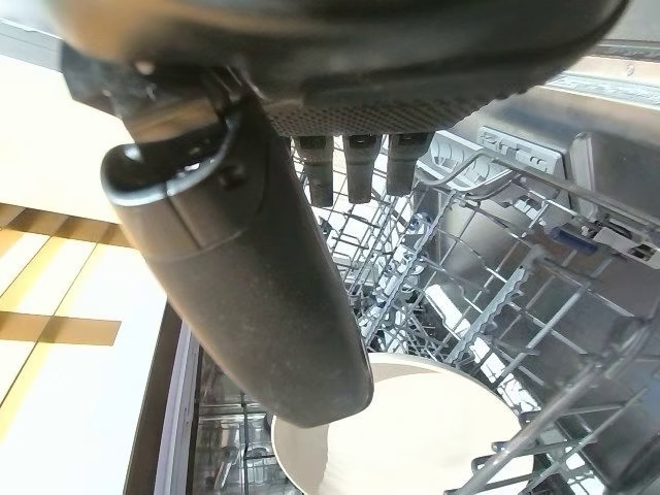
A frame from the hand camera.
point-to-point distance pixel (608,254)–pixel (625,240) (m): 0.017
pixel (625,240) camera distance (m): 0.236
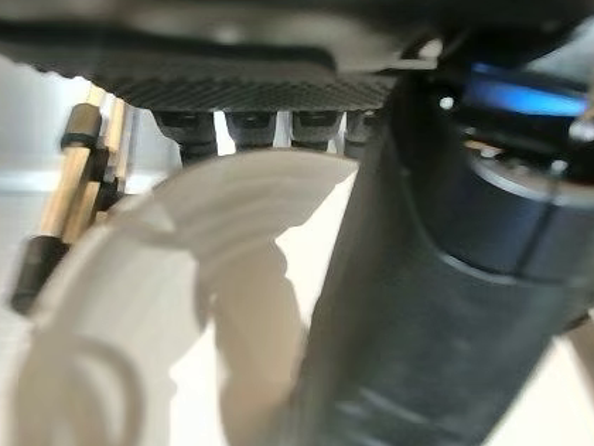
point-to-point distance pixel (365,227)–pixel (210,248) (m): 0.071
pixel (275,44) camera distance (m): 0.059
